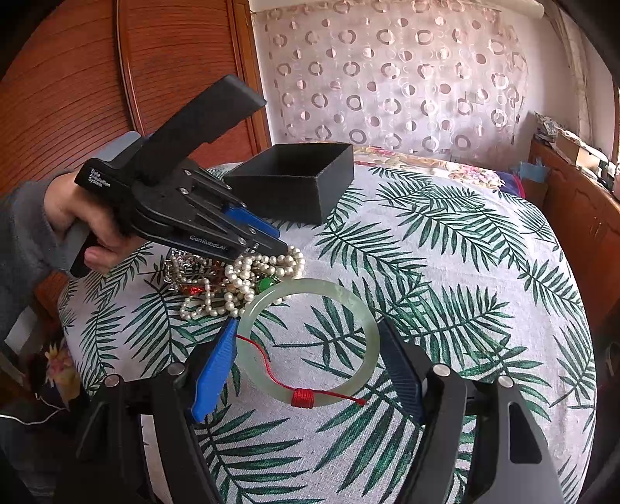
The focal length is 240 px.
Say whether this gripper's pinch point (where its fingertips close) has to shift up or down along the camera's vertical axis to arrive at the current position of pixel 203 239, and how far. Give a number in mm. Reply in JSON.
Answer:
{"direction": "up", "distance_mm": 50}

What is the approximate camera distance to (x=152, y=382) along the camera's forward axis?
0.061m

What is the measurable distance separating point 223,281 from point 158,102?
3.317 ft

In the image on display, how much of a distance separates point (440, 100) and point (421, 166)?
3.129 feet

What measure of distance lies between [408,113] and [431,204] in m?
1.885

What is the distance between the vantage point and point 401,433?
0.101m

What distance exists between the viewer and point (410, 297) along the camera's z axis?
17.1cm

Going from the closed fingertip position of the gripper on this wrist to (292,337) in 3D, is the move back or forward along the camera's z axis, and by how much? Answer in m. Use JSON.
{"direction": "forward", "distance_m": 0.032}

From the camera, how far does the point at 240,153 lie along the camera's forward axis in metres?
1.256

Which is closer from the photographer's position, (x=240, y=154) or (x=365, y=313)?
(x=365, y=313)

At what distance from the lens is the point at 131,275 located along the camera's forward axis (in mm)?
243

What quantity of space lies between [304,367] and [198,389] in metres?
0.087

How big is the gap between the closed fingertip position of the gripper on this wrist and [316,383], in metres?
0.039

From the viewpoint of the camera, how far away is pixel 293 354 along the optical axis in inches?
5.94

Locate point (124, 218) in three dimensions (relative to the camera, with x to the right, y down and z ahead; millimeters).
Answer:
(-105, -25, 104)

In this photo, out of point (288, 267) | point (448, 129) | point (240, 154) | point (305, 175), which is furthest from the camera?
point (448, 129)

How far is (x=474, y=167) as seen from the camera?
1.061 metres

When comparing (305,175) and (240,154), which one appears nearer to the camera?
(305,175)

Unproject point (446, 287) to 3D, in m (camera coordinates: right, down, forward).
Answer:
(0.113, 0.021, 0.172)

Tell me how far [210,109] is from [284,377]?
0.160 metres

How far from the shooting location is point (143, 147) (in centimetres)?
9.3

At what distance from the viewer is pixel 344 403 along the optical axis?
0.398ft

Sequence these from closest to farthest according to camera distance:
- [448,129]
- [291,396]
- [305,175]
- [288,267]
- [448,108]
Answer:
1. [291,396]
2. [288,267]
3. [305,175]
4. [448,108]
5. [448,129]

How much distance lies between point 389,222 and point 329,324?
14.0 centimetres

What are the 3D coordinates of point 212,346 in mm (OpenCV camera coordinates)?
(-40, 35, 90)

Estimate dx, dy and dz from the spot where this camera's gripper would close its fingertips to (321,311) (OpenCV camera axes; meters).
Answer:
(0.009, 0.001, 0.046)

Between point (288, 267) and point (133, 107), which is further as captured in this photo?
point (133, 107)
